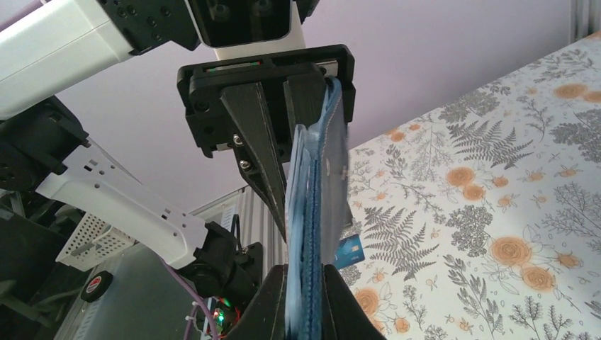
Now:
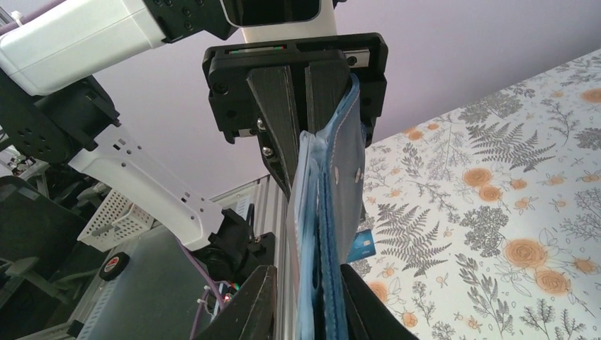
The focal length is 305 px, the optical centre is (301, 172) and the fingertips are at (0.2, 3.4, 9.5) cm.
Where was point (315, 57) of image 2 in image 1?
[291, 70]
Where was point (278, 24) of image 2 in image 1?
[251, 43]
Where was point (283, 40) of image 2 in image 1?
[257, 55]
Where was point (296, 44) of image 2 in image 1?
[271, 58]
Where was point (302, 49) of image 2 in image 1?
[278, 63]
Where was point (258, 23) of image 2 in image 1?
[230, 43]
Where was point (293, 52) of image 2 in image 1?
[270, 67]
